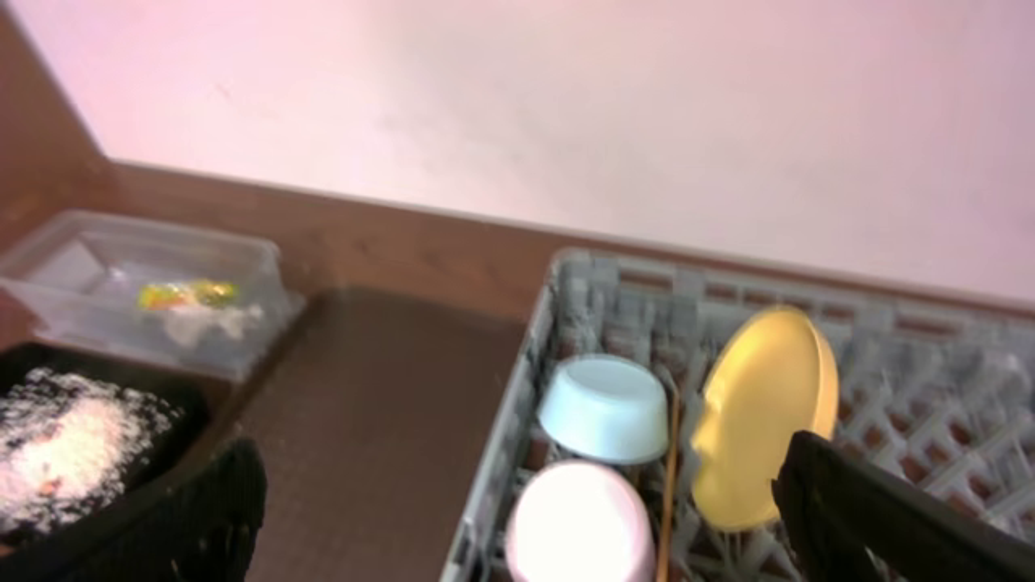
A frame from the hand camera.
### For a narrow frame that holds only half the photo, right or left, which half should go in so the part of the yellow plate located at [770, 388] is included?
Right.

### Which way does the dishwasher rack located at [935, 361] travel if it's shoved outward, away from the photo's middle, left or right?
Right.

